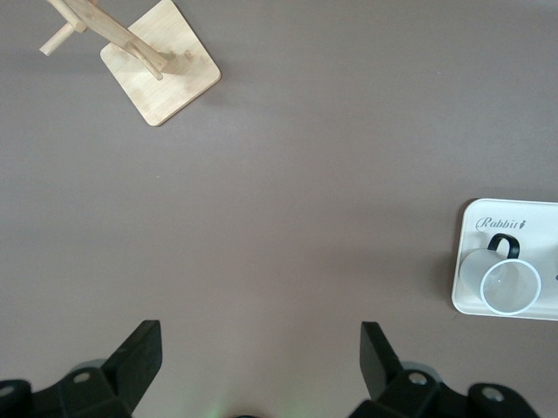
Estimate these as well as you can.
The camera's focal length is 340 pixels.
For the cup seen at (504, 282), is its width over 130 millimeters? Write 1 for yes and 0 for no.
0
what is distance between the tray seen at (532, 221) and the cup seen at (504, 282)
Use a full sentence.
Taking depth into account, the tray seen at (532, 221) and the cup seen at (504, 282) are 123 millimeters apart.
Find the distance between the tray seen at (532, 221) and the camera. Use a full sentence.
Relative to the camera, the tray seen at (532, 221) sits at a depth of 610 millimeters.
